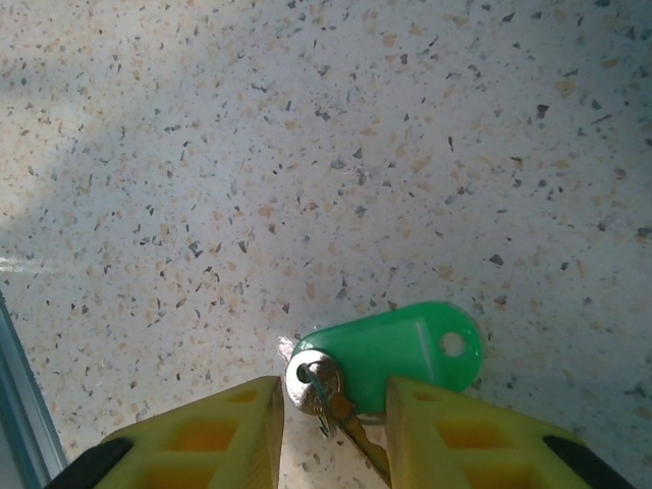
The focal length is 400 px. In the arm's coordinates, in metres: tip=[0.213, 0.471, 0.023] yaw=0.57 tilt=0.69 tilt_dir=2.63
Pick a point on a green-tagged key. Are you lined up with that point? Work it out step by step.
Green-tagged key: at (392, 347)
Spot straight below the gripper: (341, 391)
Offset right in the image: about 0.013 m
Offset up in the image: about 0.011 m
Image right, in the arm's axes = (cos(yaw), sin(yaw)) = (cos(0.57), sin(0.57)) = (0.842, 0.540)
Image up, in the arm's axes = (-sin(yaw), cos(yaw)) = (-0.540, 0.842)
Move = offset right * image right + offset up * image up = 0.013 * (0.842, 0.540) + 0.011 * (-0.540, 0.842) = (0.005, 0.016) m
Target = tip + move = (0.213, 0.471) + (0.005, 0.016) = (0.218, 0.487) m
Distance to move = sqrt(0.005^2 + 0.016^2) = 0.017 m
Lined up (within 0.02 m)? 0.017 < 0.02, so yes
